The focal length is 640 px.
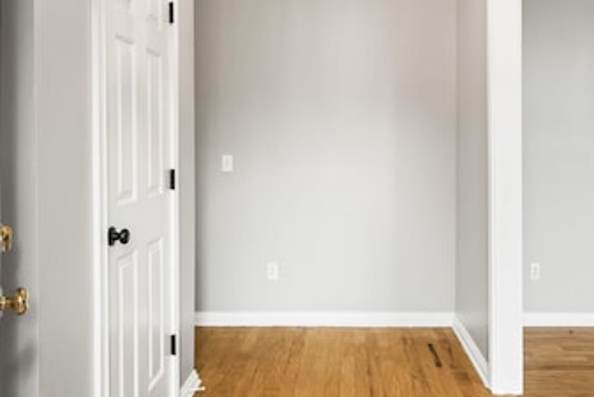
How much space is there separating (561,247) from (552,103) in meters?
0.93

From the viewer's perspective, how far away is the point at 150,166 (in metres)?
2.60

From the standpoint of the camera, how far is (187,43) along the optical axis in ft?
9.97

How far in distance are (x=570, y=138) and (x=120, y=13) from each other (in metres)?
2.97

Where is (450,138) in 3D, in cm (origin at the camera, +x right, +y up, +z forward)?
(102, 40, 416)

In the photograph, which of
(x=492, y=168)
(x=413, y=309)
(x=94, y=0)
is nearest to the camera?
(x=94, y=0)

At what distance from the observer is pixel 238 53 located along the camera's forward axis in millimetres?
4177

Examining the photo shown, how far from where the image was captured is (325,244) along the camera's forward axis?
428cm

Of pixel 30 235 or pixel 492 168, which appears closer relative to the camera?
pixel 30 235

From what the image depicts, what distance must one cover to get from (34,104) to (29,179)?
177 mm

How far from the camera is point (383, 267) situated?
427 centimetres

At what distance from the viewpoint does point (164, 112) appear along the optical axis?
2.77 m

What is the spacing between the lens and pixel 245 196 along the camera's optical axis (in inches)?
169

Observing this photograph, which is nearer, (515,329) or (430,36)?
(515,329)

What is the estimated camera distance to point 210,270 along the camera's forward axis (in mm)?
4334

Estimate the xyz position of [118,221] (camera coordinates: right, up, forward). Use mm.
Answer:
(-604, -72, 2260)

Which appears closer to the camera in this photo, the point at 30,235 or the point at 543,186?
the point at 30,235

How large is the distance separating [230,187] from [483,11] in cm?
198

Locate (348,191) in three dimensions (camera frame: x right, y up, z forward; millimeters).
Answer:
(344, 52, 4243)

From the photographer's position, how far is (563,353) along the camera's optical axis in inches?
144

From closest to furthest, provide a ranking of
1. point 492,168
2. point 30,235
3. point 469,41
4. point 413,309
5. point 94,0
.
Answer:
point 30,235
point 94,0
point 492,168
point 469,41
point 413,309

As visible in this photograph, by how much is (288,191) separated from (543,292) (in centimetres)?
178

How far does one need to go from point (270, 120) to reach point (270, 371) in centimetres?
159
